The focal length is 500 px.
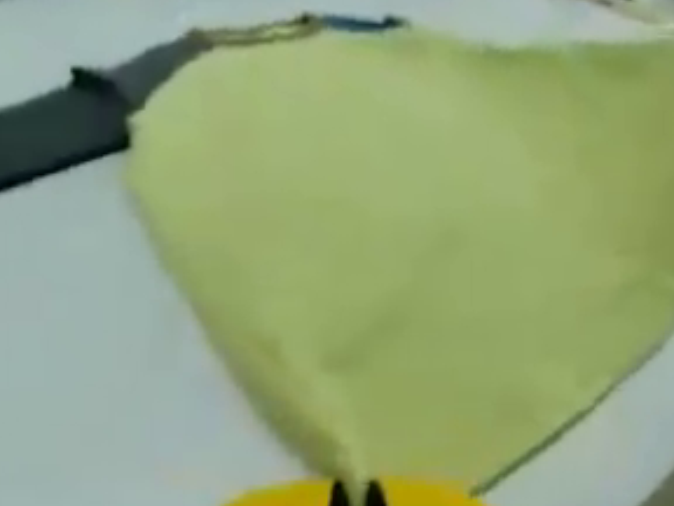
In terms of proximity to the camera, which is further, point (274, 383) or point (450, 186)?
point (450, 186)

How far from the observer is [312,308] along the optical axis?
0.180 m

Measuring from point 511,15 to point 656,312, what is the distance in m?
0.671

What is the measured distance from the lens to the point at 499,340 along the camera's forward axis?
0.562 feet

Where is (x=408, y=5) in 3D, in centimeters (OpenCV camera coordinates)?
(10.2, -35.7, 65.4)

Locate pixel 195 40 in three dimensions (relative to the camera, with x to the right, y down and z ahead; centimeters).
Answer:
(-13.6, -20.3, 43.4)

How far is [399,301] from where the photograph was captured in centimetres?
18.4

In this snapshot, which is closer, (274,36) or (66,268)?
(66,268)

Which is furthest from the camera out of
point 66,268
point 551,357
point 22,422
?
point 66,268

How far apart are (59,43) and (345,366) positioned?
1.715ft

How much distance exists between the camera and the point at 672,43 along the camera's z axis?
234 millimetres

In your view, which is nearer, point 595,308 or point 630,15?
point 595,308

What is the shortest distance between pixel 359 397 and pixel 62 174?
211mm

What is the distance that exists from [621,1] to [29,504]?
1.755 metres

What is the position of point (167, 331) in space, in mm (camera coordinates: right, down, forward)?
(-61, 28, 171)

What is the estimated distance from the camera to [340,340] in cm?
16.9

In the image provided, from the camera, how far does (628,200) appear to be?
0.242 m

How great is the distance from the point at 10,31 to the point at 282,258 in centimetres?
65.3

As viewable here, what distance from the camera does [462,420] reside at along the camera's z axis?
14.6 centimetres

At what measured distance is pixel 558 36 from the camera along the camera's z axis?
0.627 m

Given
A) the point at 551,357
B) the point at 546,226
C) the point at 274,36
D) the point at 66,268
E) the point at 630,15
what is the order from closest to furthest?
the point at 551,357, the point at 66,268, the point at 546,226, the point at 274,36, the point at 630,15

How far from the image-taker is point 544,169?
0.270 meters

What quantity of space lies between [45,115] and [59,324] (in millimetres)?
210
